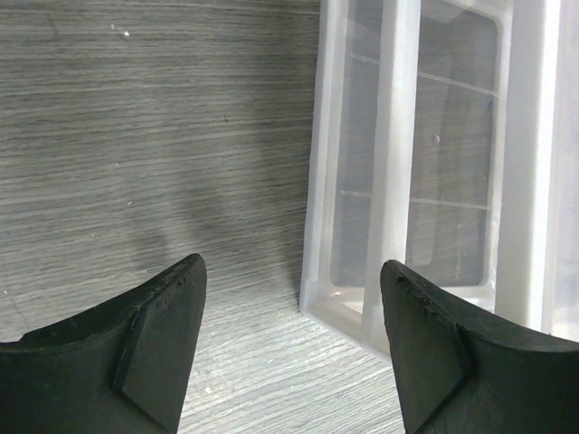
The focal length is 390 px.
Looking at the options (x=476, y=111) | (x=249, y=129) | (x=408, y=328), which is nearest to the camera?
(x=408, y=328)

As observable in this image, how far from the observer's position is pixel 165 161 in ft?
0.652

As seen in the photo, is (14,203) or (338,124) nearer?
(14,203)

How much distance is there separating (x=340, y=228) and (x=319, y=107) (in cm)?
7.0

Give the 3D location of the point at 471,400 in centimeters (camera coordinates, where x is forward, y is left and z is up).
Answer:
(7.0, -3.4, -3.4)

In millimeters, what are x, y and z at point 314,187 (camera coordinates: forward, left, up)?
(221, -14, 17)

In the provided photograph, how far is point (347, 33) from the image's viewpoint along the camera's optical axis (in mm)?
221

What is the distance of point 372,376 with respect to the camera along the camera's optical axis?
248mm

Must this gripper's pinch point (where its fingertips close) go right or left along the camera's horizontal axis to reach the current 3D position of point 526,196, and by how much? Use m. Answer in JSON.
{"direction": "right", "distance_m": 0.084}

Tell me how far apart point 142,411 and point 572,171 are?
11.85 inches

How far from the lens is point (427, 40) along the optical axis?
0.873 feet

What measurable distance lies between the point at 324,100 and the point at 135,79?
99 mm

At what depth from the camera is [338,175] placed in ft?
0.743

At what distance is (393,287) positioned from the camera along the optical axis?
127mm

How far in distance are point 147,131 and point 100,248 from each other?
0.201 ft

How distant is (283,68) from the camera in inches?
8.72

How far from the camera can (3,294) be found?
0.572ft

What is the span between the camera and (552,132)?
0.453 feet

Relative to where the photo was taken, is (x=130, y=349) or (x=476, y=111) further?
(x=476, y=111)

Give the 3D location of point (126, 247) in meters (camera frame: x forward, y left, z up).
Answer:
(0.193, 0.080, -0.015)

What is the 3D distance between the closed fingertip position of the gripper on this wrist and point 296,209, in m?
0.080

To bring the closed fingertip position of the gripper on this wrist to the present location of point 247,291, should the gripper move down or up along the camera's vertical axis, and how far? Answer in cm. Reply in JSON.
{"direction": "down", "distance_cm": 2.2}

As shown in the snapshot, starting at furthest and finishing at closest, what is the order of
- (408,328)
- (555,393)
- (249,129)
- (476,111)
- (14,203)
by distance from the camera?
(476,111)
(249,129)
(14,203)
(408,328)
(555,393)

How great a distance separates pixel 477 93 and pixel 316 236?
16.9 cm

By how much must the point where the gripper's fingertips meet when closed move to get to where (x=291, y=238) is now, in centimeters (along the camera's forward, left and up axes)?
(7.6, -0.1, 0.7)

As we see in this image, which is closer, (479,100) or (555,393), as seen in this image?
(555,393)

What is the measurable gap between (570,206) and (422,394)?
0.240 metres
